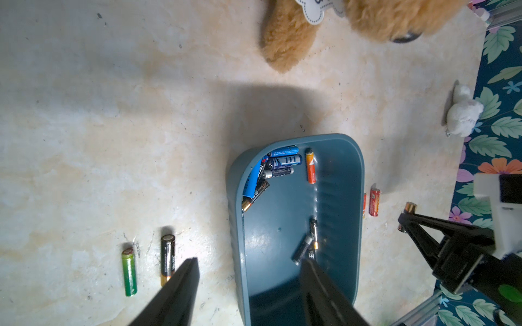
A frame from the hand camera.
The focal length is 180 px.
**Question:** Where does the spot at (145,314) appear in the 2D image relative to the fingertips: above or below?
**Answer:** Below.

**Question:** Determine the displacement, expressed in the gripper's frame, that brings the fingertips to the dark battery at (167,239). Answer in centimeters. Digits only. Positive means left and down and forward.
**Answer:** +8.7, +5.9, +7.0

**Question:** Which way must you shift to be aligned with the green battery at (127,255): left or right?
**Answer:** left

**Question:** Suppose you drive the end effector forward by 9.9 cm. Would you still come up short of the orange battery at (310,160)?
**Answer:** Yes.

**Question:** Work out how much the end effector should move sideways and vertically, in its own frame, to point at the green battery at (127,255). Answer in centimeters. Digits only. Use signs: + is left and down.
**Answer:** +11.9, +6.2

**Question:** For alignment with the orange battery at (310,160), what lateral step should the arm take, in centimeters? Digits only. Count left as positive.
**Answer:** -7.8

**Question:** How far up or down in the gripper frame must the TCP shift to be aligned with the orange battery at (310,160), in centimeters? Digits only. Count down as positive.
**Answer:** +2.1

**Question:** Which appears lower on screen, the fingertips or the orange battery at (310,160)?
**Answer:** The fingertips.

